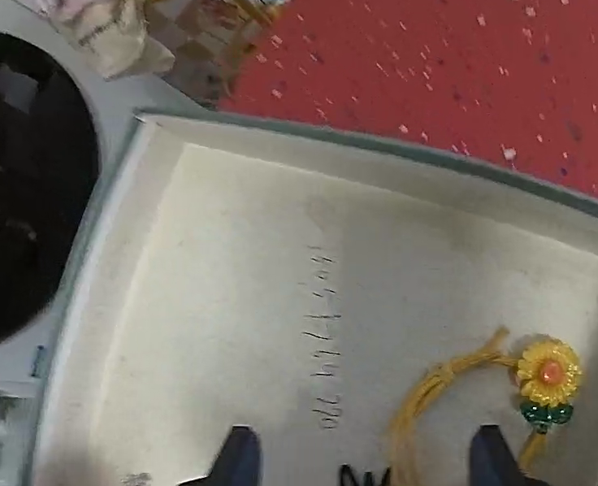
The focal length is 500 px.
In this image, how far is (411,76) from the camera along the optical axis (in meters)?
0.18

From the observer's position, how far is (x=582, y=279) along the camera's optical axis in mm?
130

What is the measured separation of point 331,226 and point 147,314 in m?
0.10

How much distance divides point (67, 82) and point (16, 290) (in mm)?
333

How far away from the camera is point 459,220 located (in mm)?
154

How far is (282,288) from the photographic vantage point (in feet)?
0.59

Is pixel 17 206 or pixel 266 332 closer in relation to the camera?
pixel 266 332

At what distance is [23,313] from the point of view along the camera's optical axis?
751mm

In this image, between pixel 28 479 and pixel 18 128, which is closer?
pixel 28 479

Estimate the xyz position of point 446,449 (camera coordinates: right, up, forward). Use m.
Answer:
(0.044, -0.062, 0.137)

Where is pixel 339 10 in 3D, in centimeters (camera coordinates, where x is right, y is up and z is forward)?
(1.5, 10.7, 21.2)

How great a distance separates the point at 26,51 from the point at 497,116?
0.69 meters

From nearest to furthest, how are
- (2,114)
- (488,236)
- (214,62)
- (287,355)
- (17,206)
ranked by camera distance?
1. (488,236)
2. (287,355)
3. (2,114)
4. (17,206)
5. (214,62)

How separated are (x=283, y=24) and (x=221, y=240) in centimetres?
10.9

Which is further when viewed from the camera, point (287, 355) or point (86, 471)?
point (86, 471)

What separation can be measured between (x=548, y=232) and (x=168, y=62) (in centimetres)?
59.2

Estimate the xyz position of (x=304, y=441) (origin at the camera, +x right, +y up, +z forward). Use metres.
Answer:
(0.001, -0.067, 0.161)

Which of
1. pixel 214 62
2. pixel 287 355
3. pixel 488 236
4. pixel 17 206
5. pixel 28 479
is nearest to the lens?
pixel 488 236

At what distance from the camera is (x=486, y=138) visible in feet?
0.53

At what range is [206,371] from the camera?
0.19 meters

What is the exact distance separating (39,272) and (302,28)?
699 mm

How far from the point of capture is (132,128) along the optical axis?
0.680ft

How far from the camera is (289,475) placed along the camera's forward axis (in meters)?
0.16
